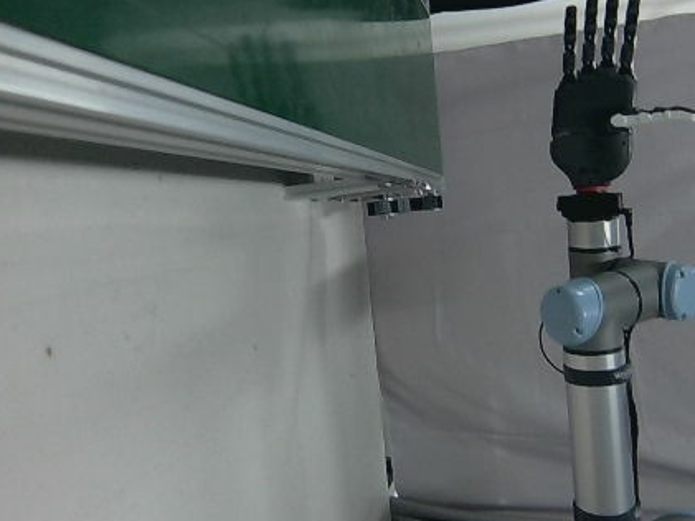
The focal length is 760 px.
Q: Which of the surface at x=109, y=121 and the surface at x=108, y=510 is at the front, depth-wise?
A: the surface at x=109, y=121
Q: How much distance separates the camera from the surface at x=474, y=457?
A: approx. 149 centimetres
Q: Does the surface at x=291, y=417 lie beyond 200 centimetres of the camera?
A: nope
